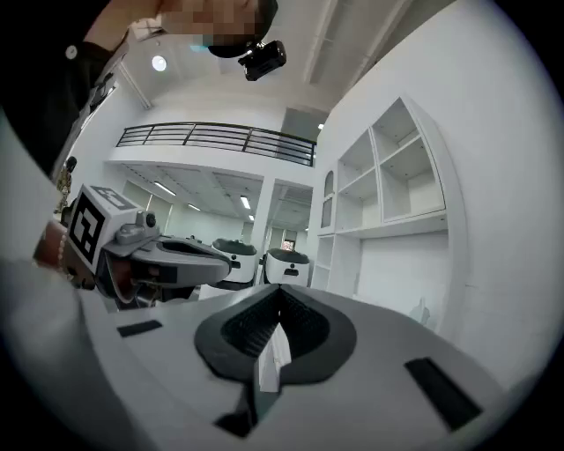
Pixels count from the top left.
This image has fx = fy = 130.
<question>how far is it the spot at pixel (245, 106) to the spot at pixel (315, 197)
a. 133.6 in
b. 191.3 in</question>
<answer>a</answer>
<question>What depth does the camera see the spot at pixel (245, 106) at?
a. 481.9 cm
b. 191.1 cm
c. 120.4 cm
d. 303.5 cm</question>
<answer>d</answer>
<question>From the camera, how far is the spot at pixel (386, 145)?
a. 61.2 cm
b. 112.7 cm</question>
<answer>a</answer>
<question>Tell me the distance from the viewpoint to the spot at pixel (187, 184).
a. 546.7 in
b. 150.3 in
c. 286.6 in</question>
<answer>b</answer>
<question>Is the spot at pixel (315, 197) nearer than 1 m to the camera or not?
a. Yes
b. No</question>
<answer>b</answer>
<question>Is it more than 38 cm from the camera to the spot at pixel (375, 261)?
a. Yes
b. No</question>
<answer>a</answer>
